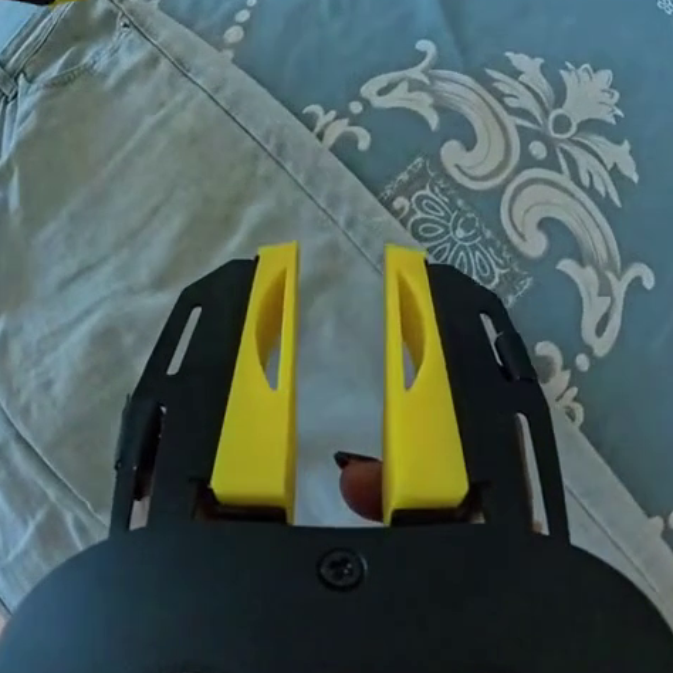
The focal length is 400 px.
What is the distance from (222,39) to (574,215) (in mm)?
426

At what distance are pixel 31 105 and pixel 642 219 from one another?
0.71 metres

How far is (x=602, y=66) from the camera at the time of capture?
30.1 centimetres

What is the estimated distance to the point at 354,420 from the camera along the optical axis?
338 mm

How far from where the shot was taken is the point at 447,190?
329mm

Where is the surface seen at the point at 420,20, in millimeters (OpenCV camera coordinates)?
(91, -330, 329)

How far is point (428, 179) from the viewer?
33.2 centimetres

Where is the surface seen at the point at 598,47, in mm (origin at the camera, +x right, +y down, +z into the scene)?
(293, -302, 300)

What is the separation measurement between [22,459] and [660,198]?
2.333 ft

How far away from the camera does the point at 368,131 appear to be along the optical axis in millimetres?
339

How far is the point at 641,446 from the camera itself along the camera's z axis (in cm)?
30.6

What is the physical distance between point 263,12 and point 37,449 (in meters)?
0.54

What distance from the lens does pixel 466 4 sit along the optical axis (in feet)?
1.05

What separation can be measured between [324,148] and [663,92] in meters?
0.39

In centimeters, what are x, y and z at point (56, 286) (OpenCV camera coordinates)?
(-28.8, -4.0, 34.9)

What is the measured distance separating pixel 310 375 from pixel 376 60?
316 mm

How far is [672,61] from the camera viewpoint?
288 millimetres

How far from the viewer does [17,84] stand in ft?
1.17
